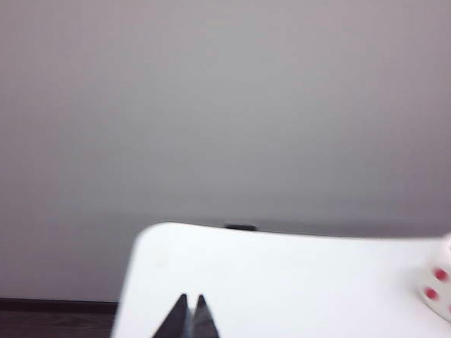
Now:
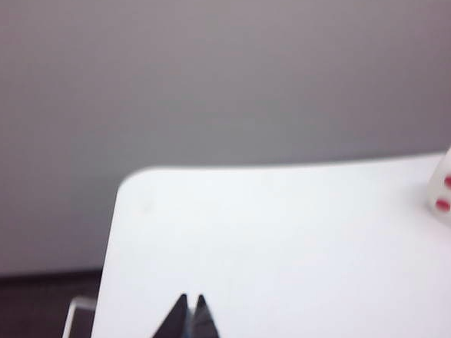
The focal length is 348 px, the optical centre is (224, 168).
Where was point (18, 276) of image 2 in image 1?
[19, 299]
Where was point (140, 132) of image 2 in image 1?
[158, 178]
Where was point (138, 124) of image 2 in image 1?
[158, 170]
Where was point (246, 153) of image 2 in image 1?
[254, 207]
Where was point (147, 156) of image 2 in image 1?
[162, 200]
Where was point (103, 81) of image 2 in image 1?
[132, 129]
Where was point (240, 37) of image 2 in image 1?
[261, 105]
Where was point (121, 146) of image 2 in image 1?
[139, 188]
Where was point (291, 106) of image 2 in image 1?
[301, 170]
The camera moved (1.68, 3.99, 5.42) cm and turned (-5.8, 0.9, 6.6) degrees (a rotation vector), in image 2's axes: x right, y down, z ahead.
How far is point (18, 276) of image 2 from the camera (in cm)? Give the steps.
In image 1: (19, 299)
Lens distortion: small
With the camera's turn undone = (19, 299) rotated by (5.8, -0.9, -6.6) degrees = (33, 283)
Shift in x = 33 - 18 = 15 px
Pixels from centre = 33 - 224 = -191 px
Depth = (focal length * move right - pixels from centre * move ahead) / shift = (348 * 1.68 - (-191) * 5.42) / 15 = (584.64 - (-1035.22)) / 15 = 1619.86 / 15 = 108.0 cm
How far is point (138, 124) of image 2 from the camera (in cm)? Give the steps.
In image 1: (158, 170)
Lens distortion: small
With the camera's turn undone = (158, 170) rotated by (5.8, -0.9, -6.6) degrees = (151, 143)
Shift in y = 143 - 124 = 19 px
Pixels from centre = 143 - 168 = -25 px
Depth = (focal length * move down - pixels from centre * move ahead) / shift = (348 * 3.99 - (-25) * 5.42) / 19 = (1388.52 - (-135.5)) / 19 = 1524.02 / 19 = 80.2 cm
